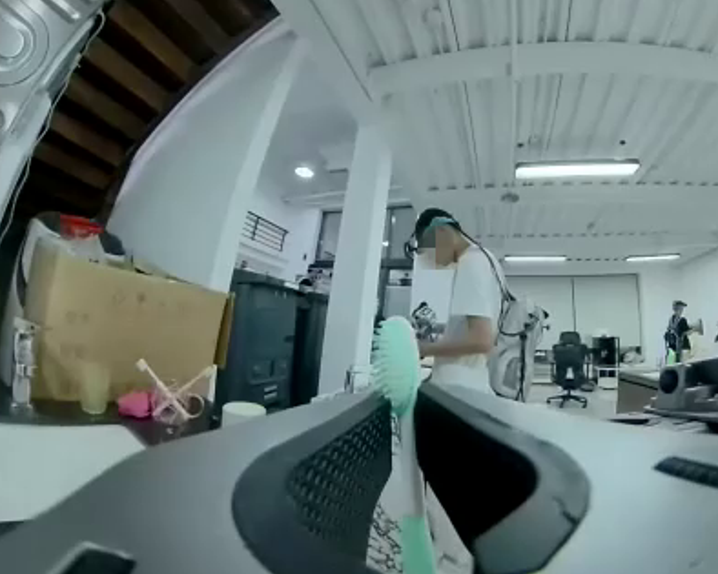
Looking through the camera, point 598,328 is about 3.9 m away.
Point 363,287 lies at roughly 1.7 m from the camera.
Of point 394,146 and point 418,46, the camera is farther from point 394,146.
The distance of point 598,328 from point 394,146 is about 4.9 m.
When point 633,50 and point 593,166 are compared by camera distance, the farther is point 593,166.
